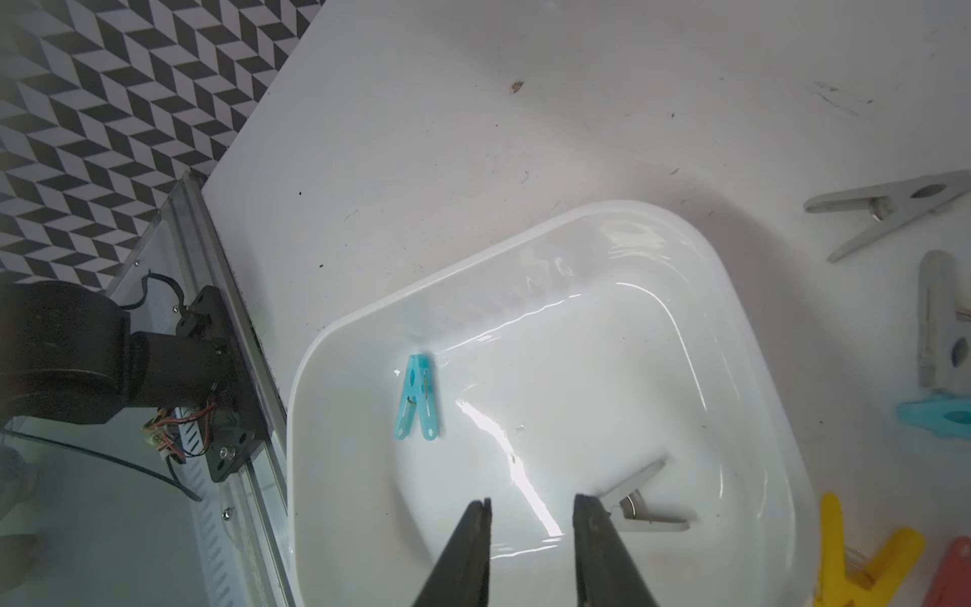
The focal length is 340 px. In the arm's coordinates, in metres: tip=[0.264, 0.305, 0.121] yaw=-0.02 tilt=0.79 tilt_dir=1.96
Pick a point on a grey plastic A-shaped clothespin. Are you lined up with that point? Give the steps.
Grey plastic A-shaped clothespin: pixel (898, 203)
Spot straight below the gripper: (582, 457)
Offset right in the picture ~ 0.152 m
Offset up in the picture ~ 0.113 m
Picture right, in the arm's axes = (cos(yaw), sin(yaw)) = (cos(-0.02), sin(-0.02)) = (1.000, -0.020)
Picture up, in the arm's axes = (-sin(yaw), cos(yaw)) = (0.020, 1.000)
Move = offset right * picture right + offset up * picture up = 0.152 * (1.000, -0.020) + 0.113 * (0.020, 1.000) = (0.154, 0.110) m
Goal = tip + move = (0.264, 0.305) + (0.154, 0.110) = (0.418, 0.415) m
Distance to move = sqrt(0.154**2 + 0.110**2) = 0.189 m
Lined up (within 0.02 m)? 0.189 >= 0.02, so no
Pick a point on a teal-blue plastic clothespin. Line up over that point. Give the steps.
Teal-blue plastic clothespin: pixel (420, 386)
Spot straight below the gripper: (582, 457)
Offset right in the picture ~ -0.108 m
Offset up in the picture ~ 0.038 m
Picture right, in the arm's axes = (cos(yaw), sin(yaw)) = (cos(-0.02), sin(-0.02)) = (1.000, -0.020)
Picture up, in the arm's axes = (-sin(yaw), cos(yaw)) = (0.020, 1.000)
Move = offset right * picture right + offset up * picture up = -0.108 * (1.000, -0.020) + 0.038 * (0.020, 1.000) = (-0.107, 0.040) m
Goal = tip + move = (0.264, 0.305) + (-0.107, 0.040) = (0.157, 0.345) m
Distance to move = sqrt((-0.107)**2 + 0.040**2) = 0.114 m
Lined up to begin with (within 0.02 m)? 0.114 >= 0.02, so no
